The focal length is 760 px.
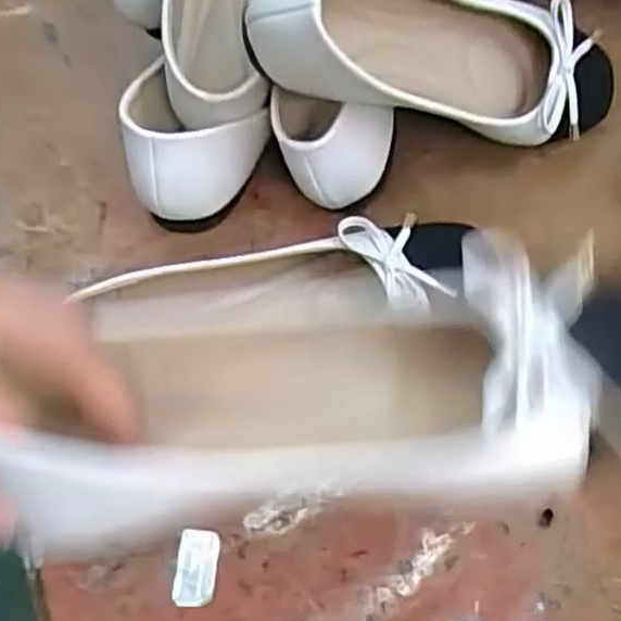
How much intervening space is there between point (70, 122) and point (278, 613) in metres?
0.391

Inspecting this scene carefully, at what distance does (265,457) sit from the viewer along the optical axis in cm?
22.8

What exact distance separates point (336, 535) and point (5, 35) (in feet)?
1.636

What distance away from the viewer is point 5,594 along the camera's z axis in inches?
44.20

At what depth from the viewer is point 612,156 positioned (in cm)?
51.6

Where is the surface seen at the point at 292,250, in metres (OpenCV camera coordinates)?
(-0.007, -0.030, 0.441)

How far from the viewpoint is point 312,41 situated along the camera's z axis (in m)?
0.405

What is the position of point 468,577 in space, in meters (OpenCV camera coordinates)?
(0.078, 0.133, 0.353)

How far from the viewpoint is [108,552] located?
0.391 metres

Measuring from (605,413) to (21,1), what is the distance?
62.8 centimetres

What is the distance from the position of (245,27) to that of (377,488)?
0.924ft

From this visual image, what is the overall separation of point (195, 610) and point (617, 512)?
0.723 ft

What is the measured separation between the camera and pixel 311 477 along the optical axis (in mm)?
229

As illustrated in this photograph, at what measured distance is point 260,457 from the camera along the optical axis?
0.228 m

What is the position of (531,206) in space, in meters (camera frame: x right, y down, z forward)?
(0.152, -0.067, 0.519)

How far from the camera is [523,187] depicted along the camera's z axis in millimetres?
521

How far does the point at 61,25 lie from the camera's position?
0.697 meters
